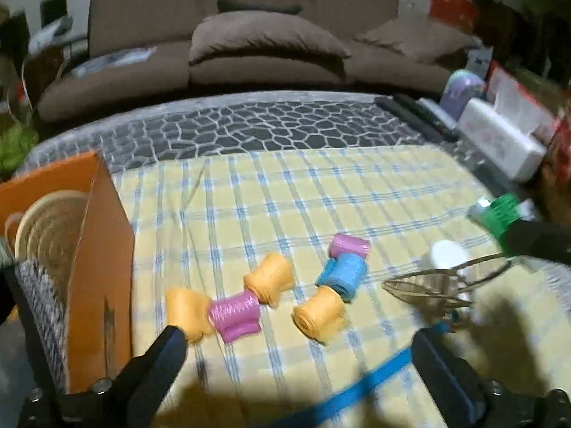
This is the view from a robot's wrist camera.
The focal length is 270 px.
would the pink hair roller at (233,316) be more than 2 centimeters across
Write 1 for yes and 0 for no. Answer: 1
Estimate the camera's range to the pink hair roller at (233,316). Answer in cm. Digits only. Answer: 16.8
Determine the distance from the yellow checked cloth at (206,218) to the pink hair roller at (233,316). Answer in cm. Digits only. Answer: 10.8
